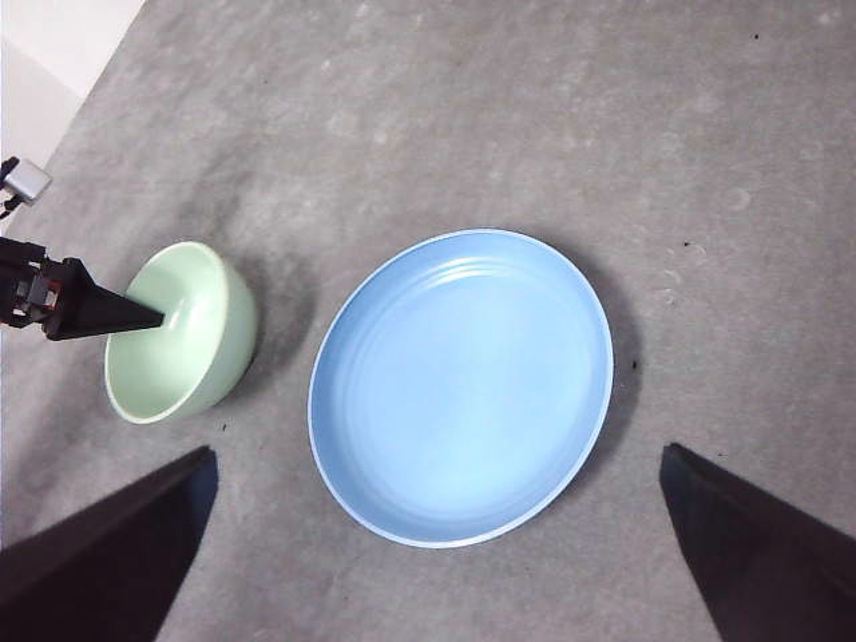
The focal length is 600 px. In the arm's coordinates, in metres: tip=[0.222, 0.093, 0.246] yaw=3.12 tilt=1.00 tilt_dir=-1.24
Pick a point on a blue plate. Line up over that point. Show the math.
Blue plate: at (462, 388)
Where the gripper would land: (653, 595)
Error right in the image ≈ -0.092 m
Error up in the image ≈ 0.120 m
Image right, in the arm's axes = (cos(yaw), sin(yaw)) = (cos(3.12), sin(3.12)) = (-1.000, 0.022)
Image up, in the arm's axes = (-sin(yaw), cos(yaw)) = (-0.022, -1.000)
Move = error right · image right + error up · image up = -0.092 · (-1.000, 0.022) + 0.120 · (-0.022, -1.000) = (0.089, -0.122) m
Target = tip + move = (0.222, 0.093) + (0.089, -0.122) = (0.311, -0.029) m
Distance to move = √(0.089² + (-0.122)²) = 0.151 m
Lined up already (within 0.02 m)? 0.151 ≥ 0.02, so no
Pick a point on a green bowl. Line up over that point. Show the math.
Green bowl: at (181, 336)
Where the gripper would land: (653, 595)
Error right in the image ≈ -0.338 m
Error up in the image ≈ 0.207 m
Image right, in the arm's axes = (cos(yaw), sin(yaw)) = (cos(3.12), sin(3.12)) = (-1.000, 0.022)
Image up, in the arm's axes = (-sin(yaw), cos(yaw)) = (-0.022, -1.000)
Move = error right · image right + error up · image up = -0.338 · (-1.000, 0.022) + 0.207 · (-0.022, -1.000) = (0.333, -0.214) m
Target = tip + move = (0.222, 0.093) + (0.333, -0.214) = (0.555, -0.121) m
Distance to move = √(0.333² + (-0.214)²) = 0.396 m
Lined up already (within 0.02 m)? 0.396 ≥ 0.02, so no
